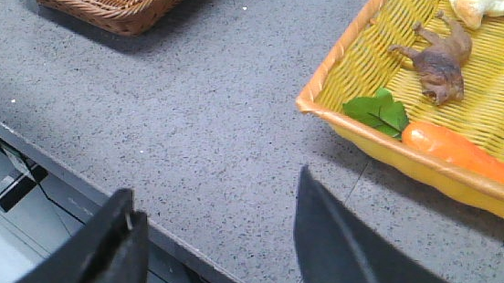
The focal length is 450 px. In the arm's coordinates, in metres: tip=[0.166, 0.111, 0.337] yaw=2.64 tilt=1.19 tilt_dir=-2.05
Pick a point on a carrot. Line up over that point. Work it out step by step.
Carrot: pixel (453, 149)
Where the gripper would land: below the picture
Error right in the picture ≈ 0.166 m
Error up in the picture ≈ 0.156 m
Picture right, in the arm's axes = (cos(yaw), sin(yaw)) = (cos(2.64), sin(2.64)) = (-0.877, 0.481)
Picture up, in the arm's axes = (-sin(yaw), cos(yaw)) = (-0.481, -0.877)
Move = error right × picture right + error up × picture up = 0.166 × (-0.877, 0.481) + 0.156 × (-0.481, -0.877) = (-0.221, -0.057) m
Goal = tip + move = (0.166, 0.111) + (-0.221, -0.057) = (-0.055, 0.054) m
Distance to move = √((-0.221)² + (-0.057)²) = 0.228 m
Lined up to begin with (within 0.02 m)? 0.228 ≥ 0.02, so no
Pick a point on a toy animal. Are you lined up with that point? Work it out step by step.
Toy animal: pixel (440, 58)
Where the gripper would land: below the picture
Error right in the picture ≈ 0.194 m
Error up in the picture ≈ 0.258 m
Picture right, in the arm's axes = (cos(yaw), sin(yaw)) = (cos(2.64), sin(2.64)) = (-0.877, 0.481)
Picture up, in the arm's axes = (-sin(yaw), cos(yaw)) = (-0.481, -0.877)
Move = error right × picture right + error up × picture up = 0.194 × (-0.877, 0.481) + 0.258 × (-0.481, -0.877) = (-0.294, -0.133) m
Goal = tip + move = (0.166, 0.111) + (-0.294, -0.133) = (-0.128, -0.022) m
Distance to move = √((-0.294)² + (-0.133)²) = 0.323 m
Lined up (within 0.02 m)? 0.323 ≥ 0.02, so no
